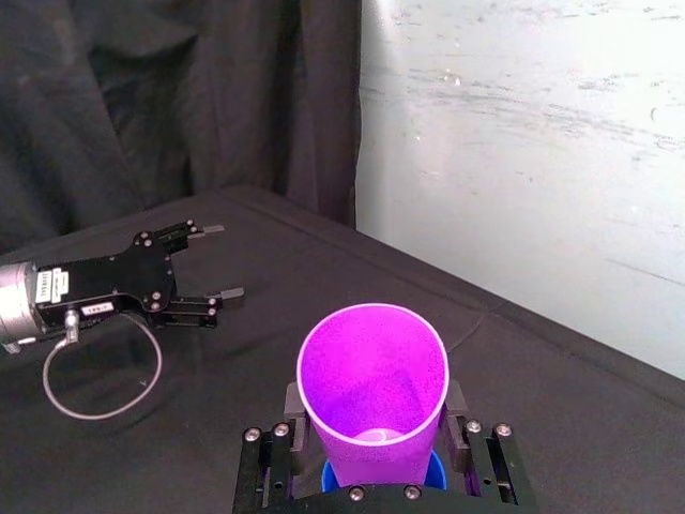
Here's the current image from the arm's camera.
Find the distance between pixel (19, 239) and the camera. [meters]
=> about 0.661 m
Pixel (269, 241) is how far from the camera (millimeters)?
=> about 637 mm
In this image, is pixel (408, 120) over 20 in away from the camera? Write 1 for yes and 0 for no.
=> 1
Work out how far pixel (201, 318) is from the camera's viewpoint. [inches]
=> about 13.2 in
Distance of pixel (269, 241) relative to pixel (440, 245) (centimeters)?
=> about 41.1 cm
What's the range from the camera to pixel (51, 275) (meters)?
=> about 0.322 m
